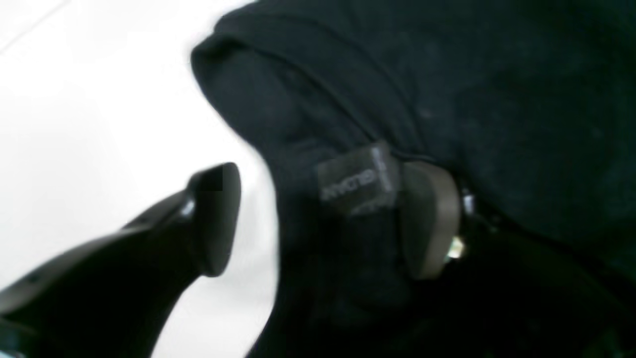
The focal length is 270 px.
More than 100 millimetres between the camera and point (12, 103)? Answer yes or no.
yes
